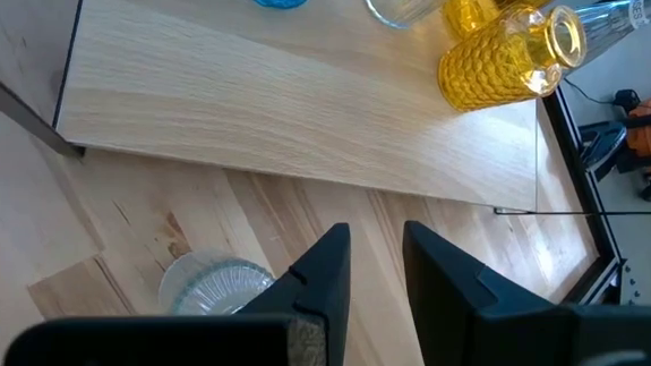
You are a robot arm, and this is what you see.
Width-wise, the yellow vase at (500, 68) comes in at 6.3 cm.
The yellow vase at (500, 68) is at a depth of 27.2 cm.
